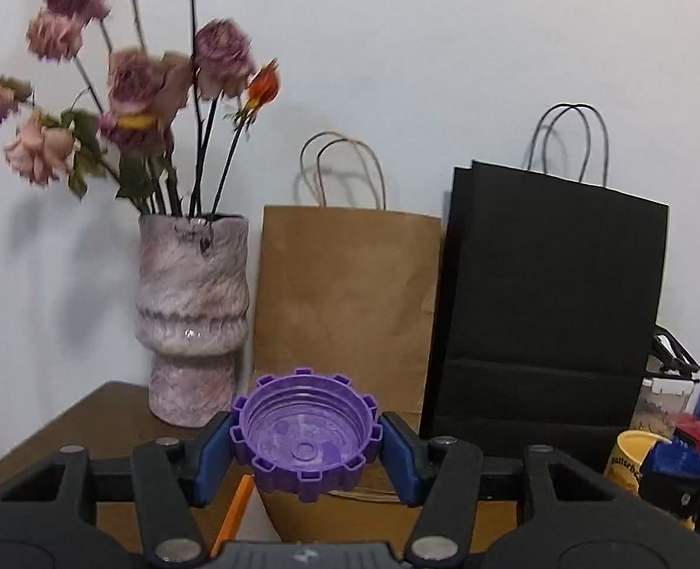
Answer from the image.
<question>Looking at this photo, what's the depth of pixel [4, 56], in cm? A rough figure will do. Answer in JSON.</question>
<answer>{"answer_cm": 51}</answer>
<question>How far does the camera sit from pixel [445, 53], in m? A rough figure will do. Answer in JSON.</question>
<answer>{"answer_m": 0.49}</answer>
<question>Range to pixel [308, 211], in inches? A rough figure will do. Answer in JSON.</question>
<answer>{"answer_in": 19}</answer>
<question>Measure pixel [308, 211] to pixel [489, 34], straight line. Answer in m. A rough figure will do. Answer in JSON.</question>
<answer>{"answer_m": 0.33}</answer>
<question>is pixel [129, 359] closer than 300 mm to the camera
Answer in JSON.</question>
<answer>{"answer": false}</answer>
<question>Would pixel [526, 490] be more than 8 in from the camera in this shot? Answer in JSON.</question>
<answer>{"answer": false}</answer>
